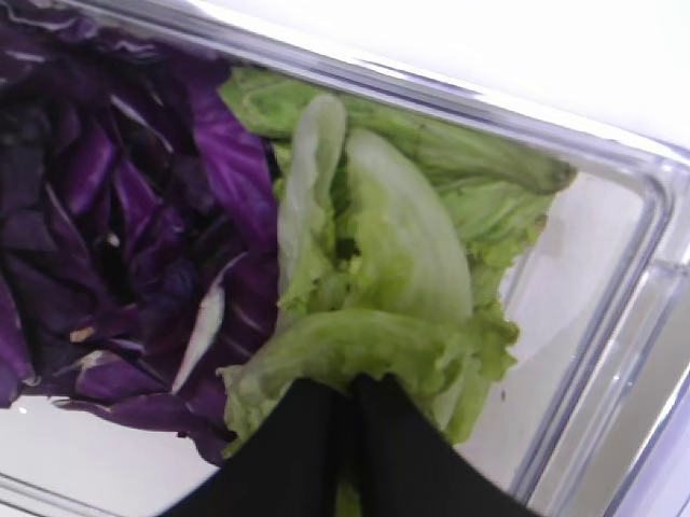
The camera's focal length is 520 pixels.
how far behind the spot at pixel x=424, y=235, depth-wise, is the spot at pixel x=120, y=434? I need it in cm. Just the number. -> 8
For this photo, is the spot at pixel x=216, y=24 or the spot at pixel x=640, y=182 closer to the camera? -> spot at pixel x=216, y=24
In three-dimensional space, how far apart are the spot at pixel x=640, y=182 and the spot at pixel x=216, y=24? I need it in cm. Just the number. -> 12
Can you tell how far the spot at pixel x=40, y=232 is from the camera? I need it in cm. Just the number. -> 14
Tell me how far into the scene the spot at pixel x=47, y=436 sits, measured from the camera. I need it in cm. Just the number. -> 20
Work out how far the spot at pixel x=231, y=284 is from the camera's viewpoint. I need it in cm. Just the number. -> 15
